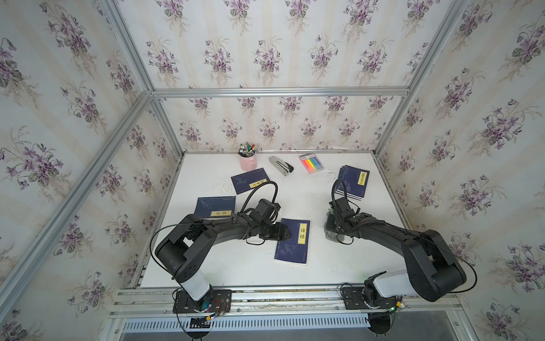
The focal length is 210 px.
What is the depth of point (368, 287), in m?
0.673
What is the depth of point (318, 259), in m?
0.849
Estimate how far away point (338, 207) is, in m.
0.731
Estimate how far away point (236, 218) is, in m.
0.635
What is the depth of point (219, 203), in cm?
100.0
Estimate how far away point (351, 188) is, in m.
1.040
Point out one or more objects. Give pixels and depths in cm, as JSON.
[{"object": "blue book", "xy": [356, 179], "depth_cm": 108.2}, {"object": "grey patterned cloth", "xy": [330, 235], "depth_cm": 90.1}, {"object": "blue book", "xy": [244, 182], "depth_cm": 108.6}, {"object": "pink pen cup", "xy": [248, 164], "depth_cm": 108.1}, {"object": "grey black stapler", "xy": [284, 170], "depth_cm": 112.0}, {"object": "blue book", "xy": [209, 207], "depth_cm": 98.4}]
